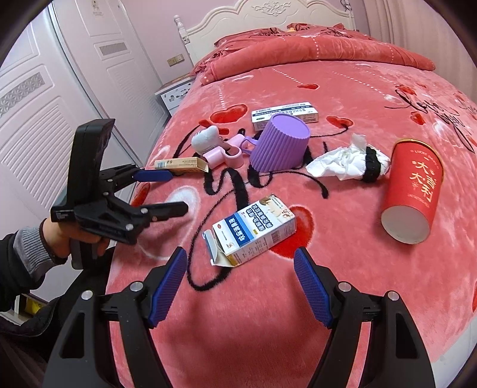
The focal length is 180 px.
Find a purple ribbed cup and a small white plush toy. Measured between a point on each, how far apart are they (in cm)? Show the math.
Purple ribbed cup: at (278, 146), depth ≈ 20.5 cm
Small white plush toy: at (205, 139), depth ≈ 24.3 cm
Difference across the image ≈ 9.6 cm
Depth difference = 24.3 - 20.5 = 3.8 cm
Total distance = √(difference across the image² + depth difference²) = √(9.6² + 3.8²) = 10.3 cm
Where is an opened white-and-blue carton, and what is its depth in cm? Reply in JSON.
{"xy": [253, 228], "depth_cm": 15.3}
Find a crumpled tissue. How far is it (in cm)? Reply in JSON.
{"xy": [342, 163], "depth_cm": 16.6}
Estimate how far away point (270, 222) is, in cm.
15.3
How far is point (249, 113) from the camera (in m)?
0.345
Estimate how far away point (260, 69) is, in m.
0.611
